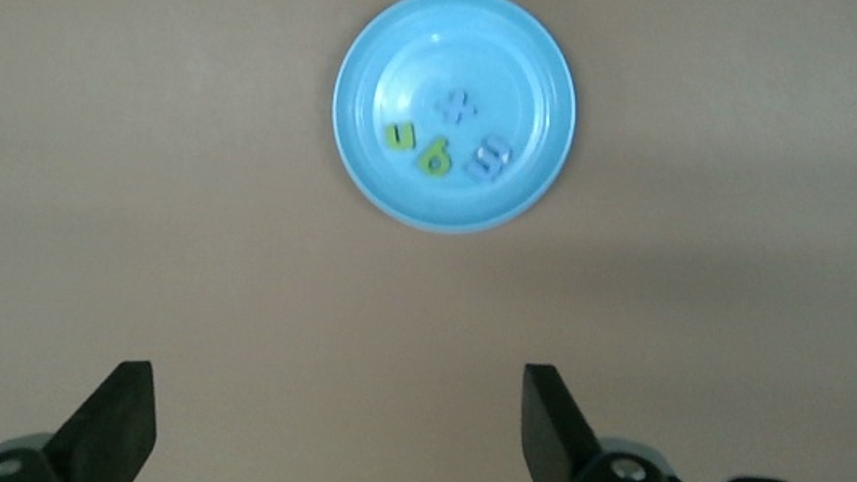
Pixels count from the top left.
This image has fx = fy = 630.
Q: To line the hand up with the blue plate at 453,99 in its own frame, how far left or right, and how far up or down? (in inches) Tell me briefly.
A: Go 2.9 in right and 3.3 in up.
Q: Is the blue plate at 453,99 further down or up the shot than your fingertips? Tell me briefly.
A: The blue plate at 453,99 is further up in the shot.
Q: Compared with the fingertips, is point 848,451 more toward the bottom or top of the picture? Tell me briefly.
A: Point 848,451 is nearer the bottom of the picture than the fingertips.
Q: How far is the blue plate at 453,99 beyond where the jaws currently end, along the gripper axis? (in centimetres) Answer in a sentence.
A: Only counting the approach direction, the blue plate at 453,99 is forward of the fingertip plane by 37.9 cm.
